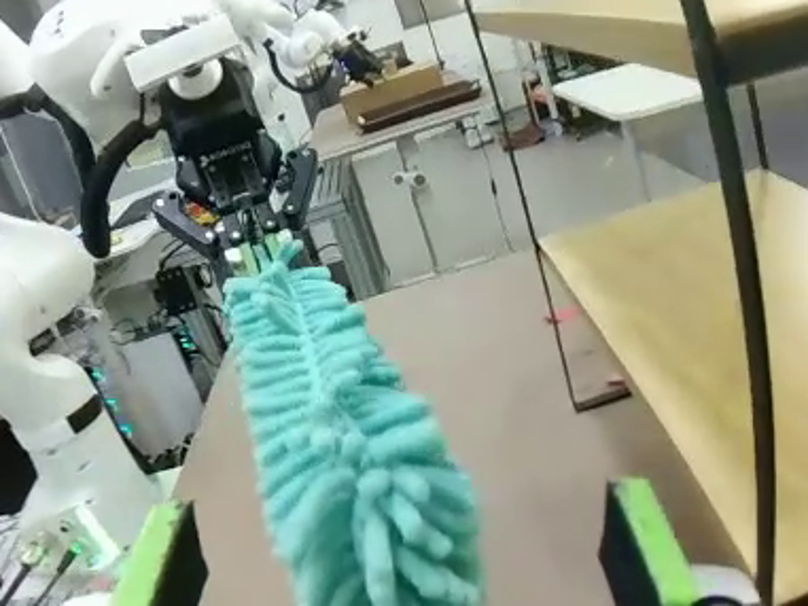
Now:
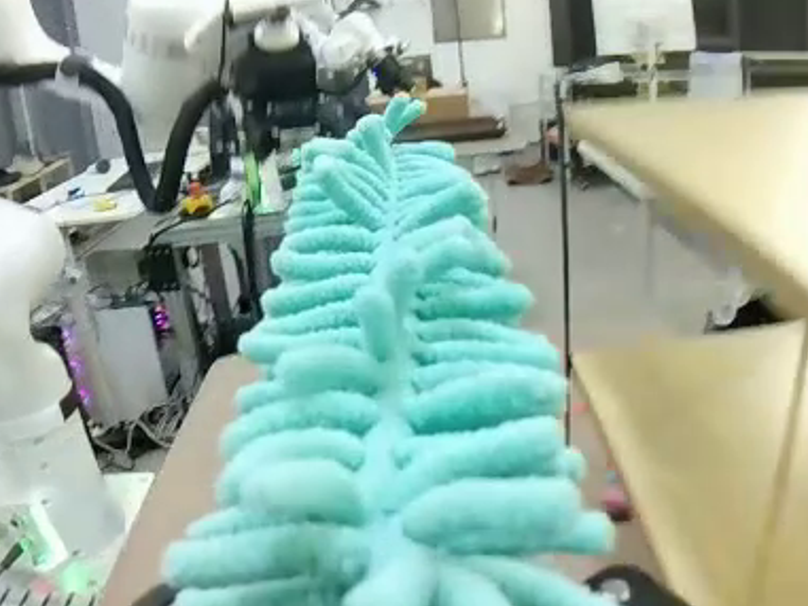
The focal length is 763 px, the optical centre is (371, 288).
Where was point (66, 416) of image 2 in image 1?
[95, 416]
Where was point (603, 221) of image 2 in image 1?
[595, 159]
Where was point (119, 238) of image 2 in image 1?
[132, 271]
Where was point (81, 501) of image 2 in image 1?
[125, 499]
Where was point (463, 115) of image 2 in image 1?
[438, 85]
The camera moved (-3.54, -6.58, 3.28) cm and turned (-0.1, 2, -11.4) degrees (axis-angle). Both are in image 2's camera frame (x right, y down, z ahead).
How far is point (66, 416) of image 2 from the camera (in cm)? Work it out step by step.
In image 1: (95, 416)
Lens distortion: too large to triangulate
Estimated depth ≈ 81.3 cm
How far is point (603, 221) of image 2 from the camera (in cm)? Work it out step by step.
In image 1: (595, 159)
Lens distortion: too large to triangulate
Estimated depth ≈ 426.0 cm
